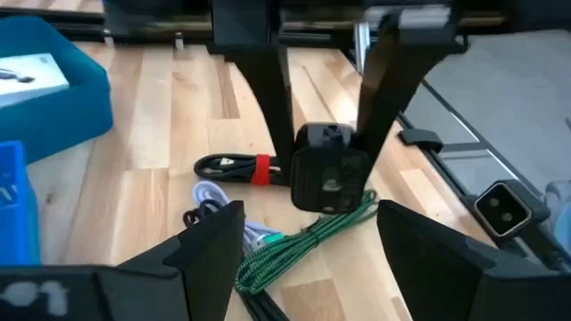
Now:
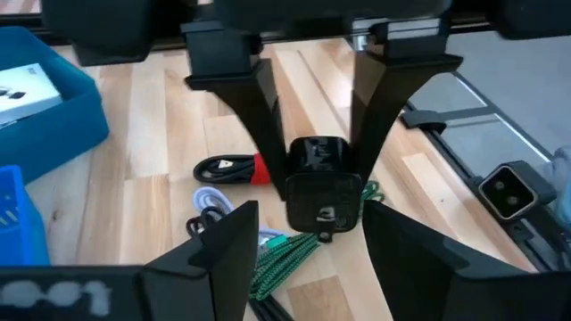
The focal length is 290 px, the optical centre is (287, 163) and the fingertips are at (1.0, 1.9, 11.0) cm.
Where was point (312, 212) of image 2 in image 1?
[318, 186]
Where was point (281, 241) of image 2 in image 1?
[278, 238]
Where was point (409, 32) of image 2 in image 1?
[420, 21]
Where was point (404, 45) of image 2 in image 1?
[414, 31]
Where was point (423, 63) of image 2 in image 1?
[433, 44]
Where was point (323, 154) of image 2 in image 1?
[332, 133]
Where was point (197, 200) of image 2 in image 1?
[196, 193]
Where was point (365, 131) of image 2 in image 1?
[372, 114]
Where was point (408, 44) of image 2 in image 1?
[418, 30]
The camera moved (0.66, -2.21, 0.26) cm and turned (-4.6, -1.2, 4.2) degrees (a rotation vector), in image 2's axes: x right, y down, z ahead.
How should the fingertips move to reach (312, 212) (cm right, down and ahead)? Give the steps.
Same point in image 1: (318, 186)
Lens distortion: small
Corrected for the turn = (318, 186) rotated by (4.6, 1.2, -4.2) degrees = (325, 160)
Shift in y = 160 - 212 = -52 px
Pixels from centre = 160 - 163 = -3 px
Depth = (focal length · move down - pixels from centre · move ahead) / shift = (290 · (-2.21) - (-3) · 0.26) / (-52) = (-640.9 - (-0.78)) / (-52) = -640.12 / (-52) = 12.3 cm
Right of the camera = (x - centre x) · depth / focal length = (312 - 287) · 12.3 / 290 = 1.1 cm
Down from the camera = (y - centre y) · depth / focal length = (212 - 163) · 12.3 / 290 = 2.1 cm
From the fingertips = (right, down, depth) - fingertips = (1.1, 2.1, 12.3) - (1.0, 1.9, 11.0) = (0.1, 0.2, 1.3) cm
Is that point where the fingertips would close? maybe
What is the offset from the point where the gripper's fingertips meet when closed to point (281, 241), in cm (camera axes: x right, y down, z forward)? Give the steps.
Same point in image 1: (278, 238)
Lens distortion: small
Corrected for the turn = (278, 238) rotated by (4.6, 1.2, -4.2) degrees = (289, 214)
Shift in y = 214 - 241 = -27 px
Pixels from centre = 214 - 163 = 51 px
Depth = (focal length · move down - pixels from centre · move ahead) / shift = (290 · (-2.21) - 51 · 0.26) / (-27) = (-640.9 - 13.26) / (-27) = -654.16 / (-27) = 24.2 cm
Right of the camera = (x - centre x) · depth / focal length = (281 - 287) · 24.2 / 290 = -0.5 cm
Down from the camera = (y - centre y) · depth / focal length = (241 - 163) · 24.2 / 290 = 6.5 cm
From the fingertips = (right, down, depth) - fingertips = (-0.5, 6.5, 24.2) - (1.0, 1.9, 11.0) = (-1.5, 4.6, 13.2) cm
Is that point where the fingertips would close? no
